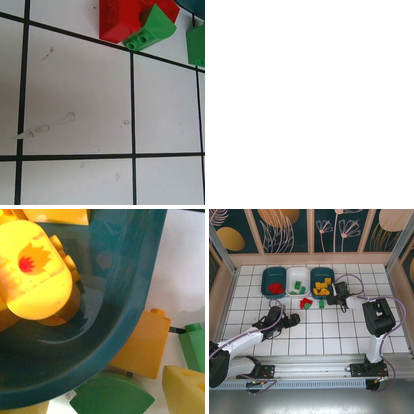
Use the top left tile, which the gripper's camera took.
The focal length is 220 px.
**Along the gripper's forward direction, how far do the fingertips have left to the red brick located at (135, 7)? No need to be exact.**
13 centimetres

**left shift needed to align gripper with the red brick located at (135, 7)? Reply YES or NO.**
NO

